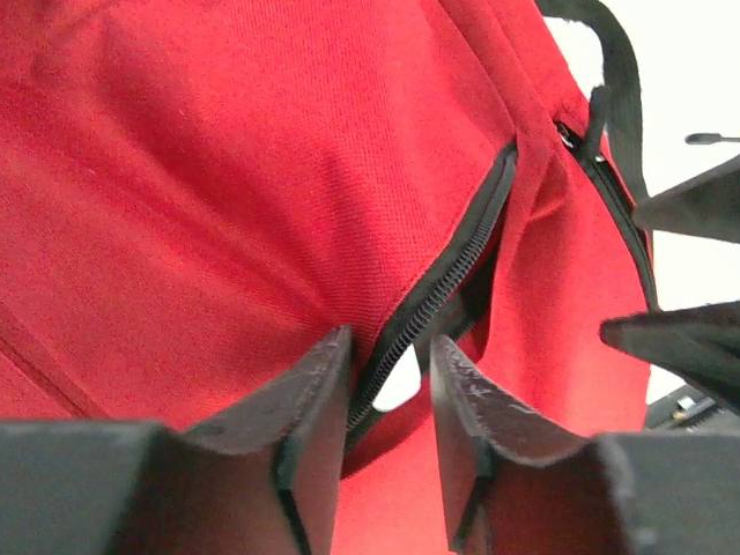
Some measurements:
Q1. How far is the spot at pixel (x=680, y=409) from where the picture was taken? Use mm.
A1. roughly 404 millimetres

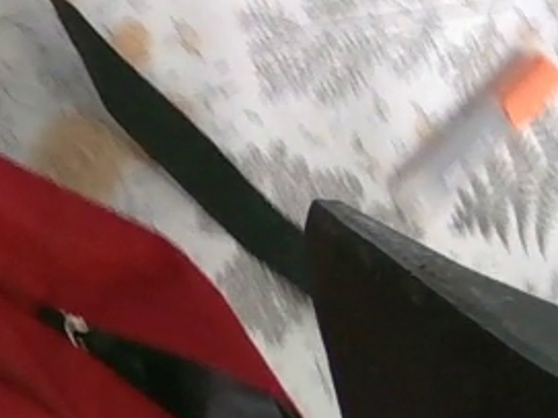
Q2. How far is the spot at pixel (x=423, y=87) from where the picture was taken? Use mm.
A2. roughly 464 millimetres

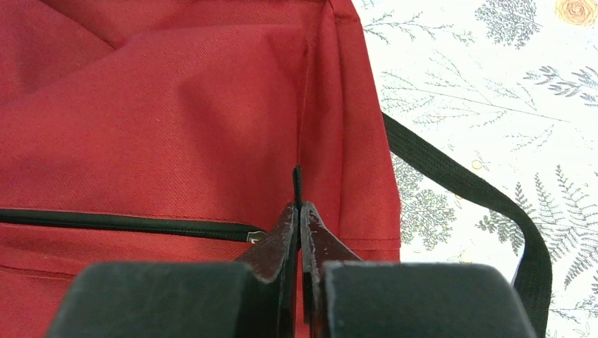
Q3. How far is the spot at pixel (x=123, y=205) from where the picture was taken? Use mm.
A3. roughly 148 millimetres

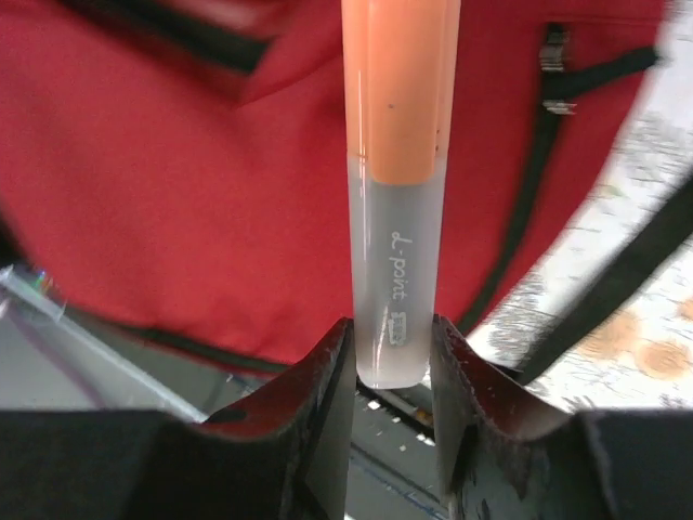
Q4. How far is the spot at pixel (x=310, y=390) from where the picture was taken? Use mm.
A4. roughly 86 millimetres

